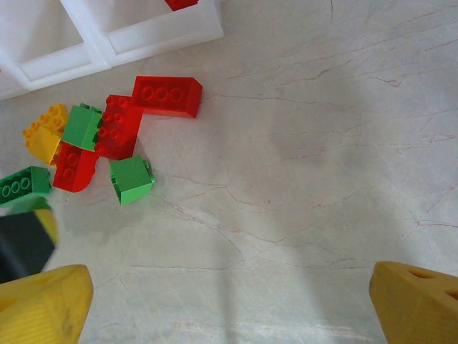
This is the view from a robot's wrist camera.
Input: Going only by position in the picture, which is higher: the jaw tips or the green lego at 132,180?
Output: the green lego at 132,180
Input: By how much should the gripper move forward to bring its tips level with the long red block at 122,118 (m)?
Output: about 0.195 metres
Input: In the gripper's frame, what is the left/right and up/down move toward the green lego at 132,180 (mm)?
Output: 86 millimetres left, 46 millimetres down
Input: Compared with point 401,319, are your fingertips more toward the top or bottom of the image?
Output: top
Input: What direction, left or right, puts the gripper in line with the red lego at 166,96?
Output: left
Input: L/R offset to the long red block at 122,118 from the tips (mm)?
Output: 102 millimetres left
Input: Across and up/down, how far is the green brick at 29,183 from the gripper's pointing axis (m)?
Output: 0.218 metres left, 0.073 metres down
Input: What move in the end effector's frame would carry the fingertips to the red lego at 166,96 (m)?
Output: 0.056 metres left, 0.022 metres up, 0.191 metres forward
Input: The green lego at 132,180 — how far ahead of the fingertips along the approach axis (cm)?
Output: about 15.6 centimetres
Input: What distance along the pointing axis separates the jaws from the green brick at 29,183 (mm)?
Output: about 201 millimetres
